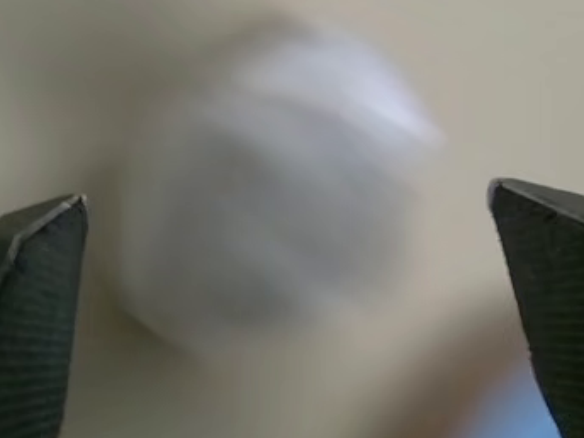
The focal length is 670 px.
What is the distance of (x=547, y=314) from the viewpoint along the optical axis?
90 millimetres

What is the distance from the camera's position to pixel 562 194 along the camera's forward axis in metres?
0.093

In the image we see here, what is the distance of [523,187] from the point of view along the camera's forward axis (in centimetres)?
9.9

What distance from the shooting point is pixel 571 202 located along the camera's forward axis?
8.7 cm

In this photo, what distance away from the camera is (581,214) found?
82 millimetres
